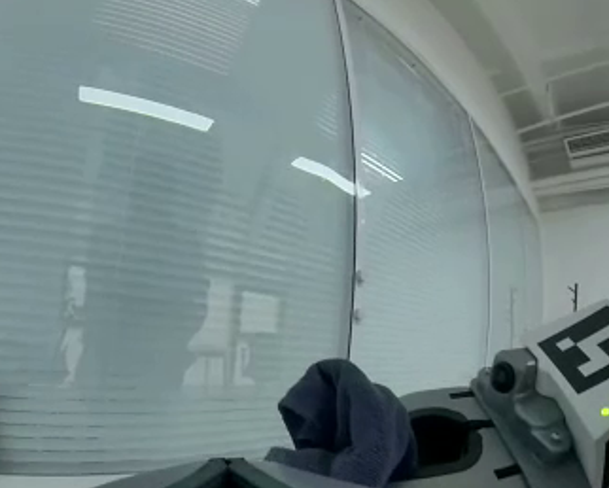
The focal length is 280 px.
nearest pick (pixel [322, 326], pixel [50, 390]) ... pixel [50, 390]
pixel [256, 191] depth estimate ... 577 millimeters
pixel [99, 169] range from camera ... 393 millimeters
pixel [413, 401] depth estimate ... 172 millimeters
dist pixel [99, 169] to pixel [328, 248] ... 488 millimeters
